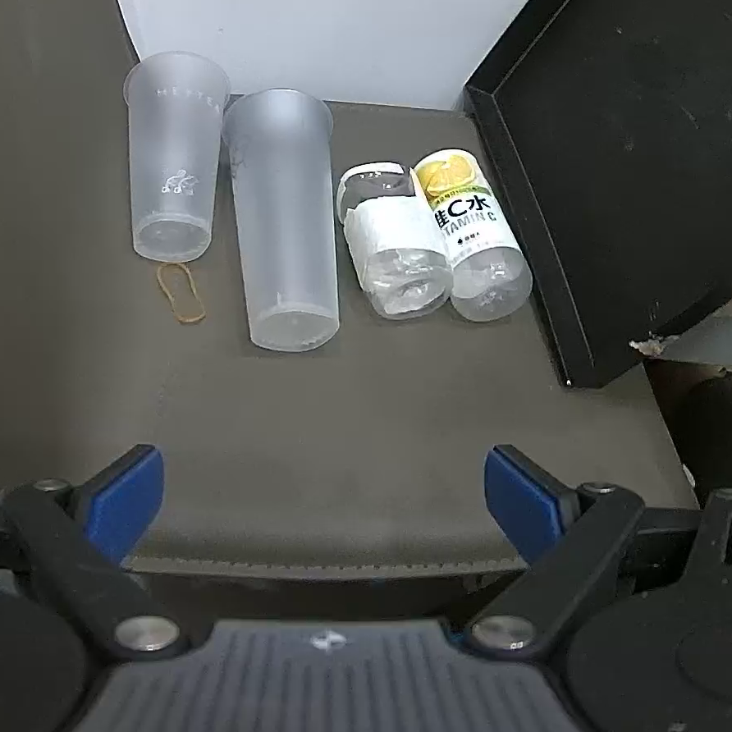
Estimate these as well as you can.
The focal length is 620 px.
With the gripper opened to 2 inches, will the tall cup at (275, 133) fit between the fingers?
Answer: No
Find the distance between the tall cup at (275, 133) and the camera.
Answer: It's about 16.3 inches away.
